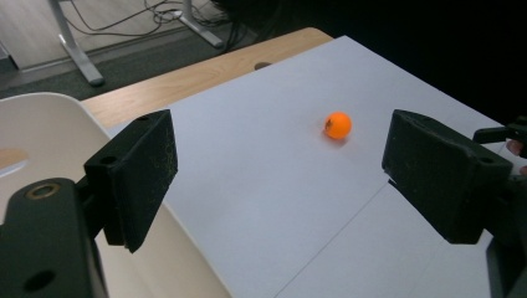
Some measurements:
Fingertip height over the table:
8.2 inches
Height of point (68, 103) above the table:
5.5 inches
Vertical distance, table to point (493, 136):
2.6 inches
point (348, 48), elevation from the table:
0.0 inches
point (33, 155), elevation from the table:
3.6 inches
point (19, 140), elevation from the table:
4.3 inches
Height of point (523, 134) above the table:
3.4 inches
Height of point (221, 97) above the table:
0.0 inches
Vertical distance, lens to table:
11.3 inches
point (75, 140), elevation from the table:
4.1 inches
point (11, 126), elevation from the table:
4.8 inches
